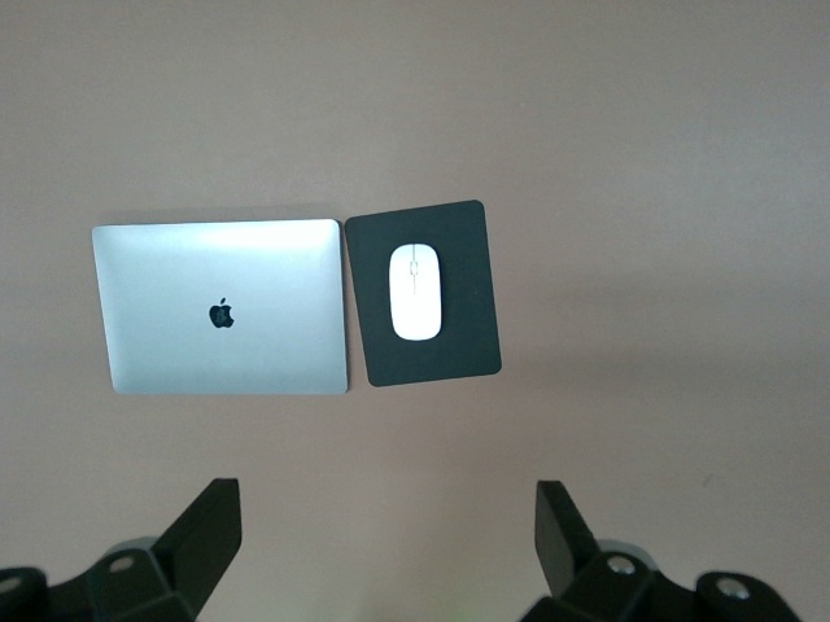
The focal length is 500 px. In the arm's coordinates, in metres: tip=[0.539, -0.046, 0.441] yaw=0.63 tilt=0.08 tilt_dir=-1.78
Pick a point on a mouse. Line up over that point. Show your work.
Mouse: at (413, 262)
Going straight down, the gripper lands at: (432, 318)
Offset right in the image ~ -0.020 m
Offset up in the image ~ 0.066 m
Image right, in the arm's axes = (cos(yaw), sin(yaw)) = (cos(0.63), sin(0.63)) = (0.808, 0.589)
Image up, in the arm's axes = (-sin(yaw), cos(yaw)) = (-0.589, 0.808)
Move = offset right * image right + offset up * image up = -0.020 * (0.808, 0.589) + 0.066 * (-0.589, 0.808) = (-0.055, 0.042) m
Target = tip + move = (0.539, -0.046) + (-0.055, 0.042) = (0.484, -0.004) m
Length of the move = sqrt((-0.055)**2 + 0.042**2) = 0.069 m
Lined up to begin with (within 0.02 m)? 0.069 >= 0.02, so no
